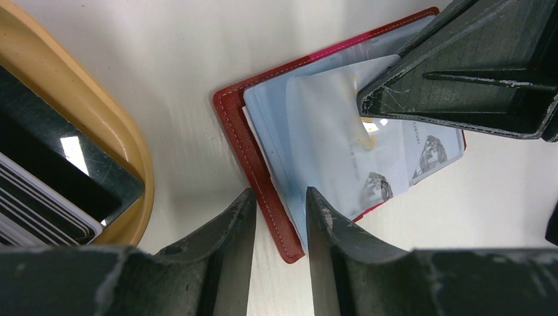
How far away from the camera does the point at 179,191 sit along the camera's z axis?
5.42 inches

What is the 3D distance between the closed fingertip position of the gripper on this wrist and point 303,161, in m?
0.022

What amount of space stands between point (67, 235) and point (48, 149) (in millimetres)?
34

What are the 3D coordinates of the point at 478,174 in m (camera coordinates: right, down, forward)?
(0.156, 0.013, 0.226)

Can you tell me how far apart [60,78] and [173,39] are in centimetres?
4.8

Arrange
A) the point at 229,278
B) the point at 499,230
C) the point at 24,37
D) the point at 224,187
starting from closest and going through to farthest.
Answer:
the point at 229,278 → the point at 24,37 → the point at 224,187 → the point at 499,230

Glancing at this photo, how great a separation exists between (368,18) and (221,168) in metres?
0.124

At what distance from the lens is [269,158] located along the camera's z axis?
0.488 feet

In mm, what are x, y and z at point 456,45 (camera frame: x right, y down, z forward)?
(76, -50, 124)

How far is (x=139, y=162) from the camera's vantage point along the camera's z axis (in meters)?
0.124

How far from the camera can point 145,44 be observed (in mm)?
125

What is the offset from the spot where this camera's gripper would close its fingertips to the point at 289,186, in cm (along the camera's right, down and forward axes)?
(0.5, -0.4, 0.5)

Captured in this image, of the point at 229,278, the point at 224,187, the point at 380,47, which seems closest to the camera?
the point at 229,278

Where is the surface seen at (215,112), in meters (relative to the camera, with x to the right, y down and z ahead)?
(-0.033, -0.023, 0.140)

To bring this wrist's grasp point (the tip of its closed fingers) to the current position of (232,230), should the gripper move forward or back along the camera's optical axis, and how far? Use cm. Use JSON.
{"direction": "back", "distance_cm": 5.9}

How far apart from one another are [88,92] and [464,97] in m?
0.168

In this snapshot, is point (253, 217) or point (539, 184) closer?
point (253, 217)

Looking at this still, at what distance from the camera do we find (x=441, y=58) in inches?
5.06

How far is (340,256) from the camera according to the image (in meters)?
0.065

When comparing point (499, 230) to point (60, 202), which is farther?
point (499, 230)

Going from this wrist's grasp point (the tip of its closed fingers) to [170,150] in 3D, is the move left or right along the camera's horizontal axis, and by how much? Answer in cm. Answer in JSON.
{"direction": "left", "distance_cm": 5.1}

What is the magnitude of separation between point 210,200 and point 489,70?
0.475 feet

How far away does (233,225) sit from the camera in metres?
0.093

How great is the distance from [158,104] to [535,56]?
6.53 inches

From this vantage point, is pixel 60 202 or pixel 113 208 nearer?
pixel 60 202

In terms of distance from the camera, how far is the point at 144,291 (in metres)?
0.037

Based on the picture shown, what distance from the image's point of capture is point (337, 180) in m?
0.164
